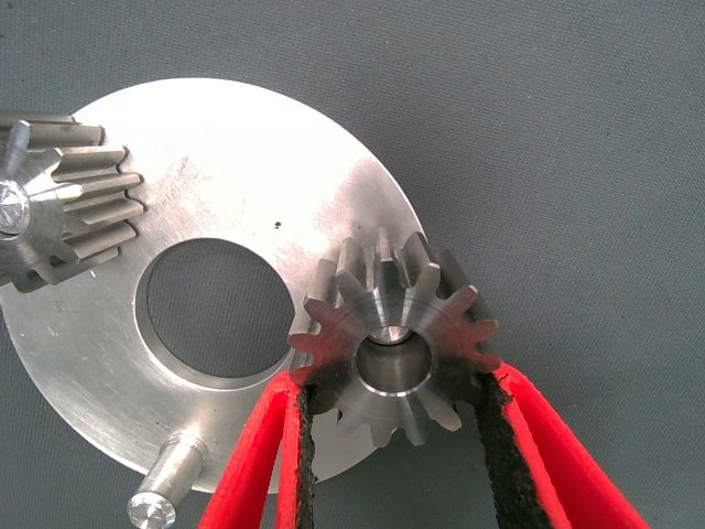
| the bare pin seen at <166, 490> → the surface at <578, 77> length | 164 millimeters |
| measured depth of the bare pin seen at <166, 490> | 124 millimeters |
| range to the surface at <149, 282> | 134 millimeters |
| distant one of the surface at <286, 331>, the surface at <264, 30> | the surface at <286, 331> |
